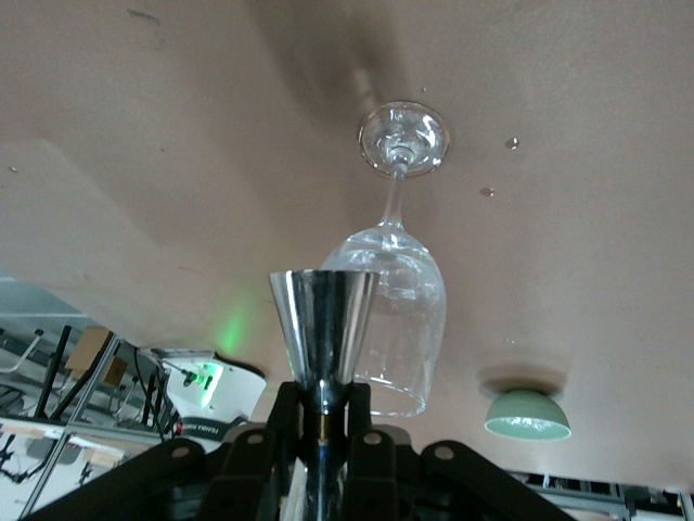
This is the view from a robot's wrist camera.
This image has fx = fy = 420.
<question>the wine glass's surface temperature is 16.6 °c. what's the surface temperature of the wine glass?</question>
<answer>16.6 °c</answer>
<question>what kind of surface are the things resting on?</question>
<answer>a plain, pale beige-grey surface</answer>
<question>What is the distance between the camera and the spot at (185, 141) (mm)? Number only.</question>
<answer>356</answer>
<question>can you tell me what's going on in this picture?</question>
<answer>a black gripper is holding a shiny metal cone-shaped cup near a clear wine glass on a plain pale surface, with a light green rounded object off to the side and some equipment in the background.</answer>
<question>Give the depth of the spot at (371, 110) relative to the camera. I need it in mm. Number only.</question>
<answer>300</answer>
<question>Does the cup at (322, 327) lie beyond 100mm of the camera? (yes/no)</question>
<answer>Yes</answer>
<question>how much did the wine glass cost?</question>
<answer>i can't tell the price of the wine glass from a photo.</answer>
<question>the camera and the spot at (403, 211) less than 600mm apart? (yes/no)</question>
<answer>Yes</answer>
